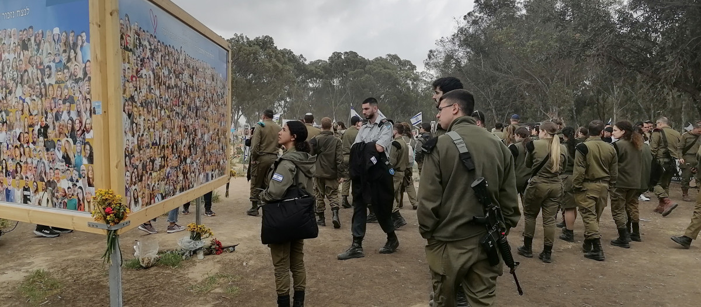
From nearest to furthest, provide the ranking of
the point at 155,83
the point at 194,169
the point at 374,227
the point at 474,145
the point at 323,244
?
1. the point at 474,145
2. the point at 155,83
3. the point at 194,169
4. the point at 323,244
5. the point at 374,227

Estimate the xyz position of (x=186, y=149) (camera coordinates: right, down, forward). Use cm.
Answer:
(-179, -4, 438)

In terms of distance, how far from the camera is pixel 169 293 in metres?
4.08

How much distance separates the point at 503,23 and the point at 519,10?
5.19ft

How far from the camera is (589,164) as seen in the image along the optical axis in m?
5.63

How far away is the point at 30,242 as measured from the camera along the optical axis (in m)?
5.82

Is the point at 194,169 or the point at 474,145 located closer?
the point at 474,145

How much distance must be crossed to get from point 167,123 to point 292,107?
53377 millimetres

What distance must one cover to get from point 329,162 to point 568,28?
1691cm

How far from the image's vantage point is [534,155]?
550 centimetres

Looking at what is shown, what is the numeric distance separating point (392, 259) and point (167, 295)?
9.08 feet

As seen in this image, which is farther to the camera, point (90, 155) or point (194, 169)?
point (194, 169)

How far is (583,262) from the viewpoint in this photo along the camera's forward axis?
5473mm

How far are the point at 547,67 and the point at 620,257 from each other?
25125mm

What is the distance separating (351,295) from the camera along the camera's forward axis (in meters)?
4.19

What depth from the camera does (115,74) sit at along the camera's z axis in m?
3.02

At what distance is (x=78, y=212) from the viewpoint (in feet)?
10.4

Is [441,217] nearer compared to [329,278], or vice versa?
[441,217]

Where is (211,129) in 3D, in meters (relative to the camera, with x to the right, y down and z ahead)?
(-1.82, -0.31, 5.25)

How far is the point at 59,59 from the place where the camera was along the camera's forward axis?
3074 mm

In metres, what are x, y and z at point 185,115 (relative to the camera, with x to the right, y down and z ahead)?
(-1.77, -0.41, 4.30)

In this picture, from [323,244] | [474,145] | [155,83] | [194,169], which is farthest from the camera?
[323,244]

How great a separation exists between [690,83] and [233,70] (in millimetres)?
30673
